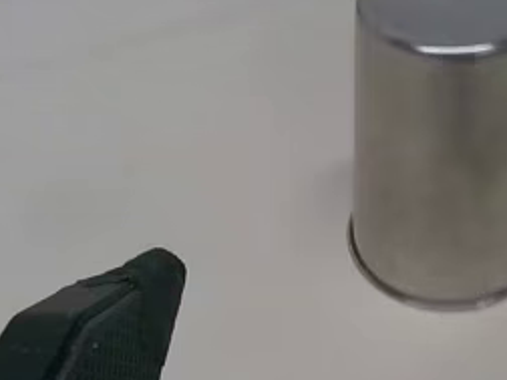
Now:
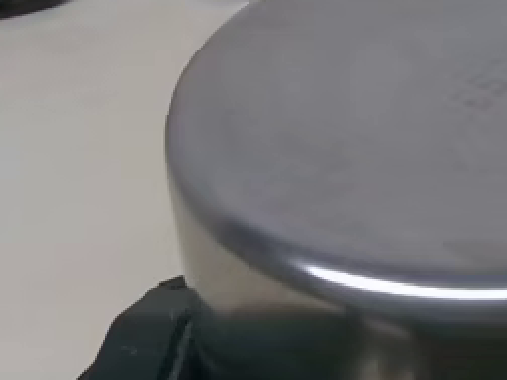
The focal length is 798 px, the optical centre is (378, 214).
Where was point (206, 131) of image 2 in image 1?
moved
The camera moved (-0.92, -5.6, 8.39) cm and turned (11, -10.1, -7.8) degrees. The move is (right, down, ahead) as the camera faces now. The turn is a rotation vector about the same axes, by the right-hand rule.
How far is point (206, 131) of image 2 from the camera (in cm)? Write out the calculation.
Match in image 1: it moved, so can't triangulate
Estimated depth ~ 6.9 cm
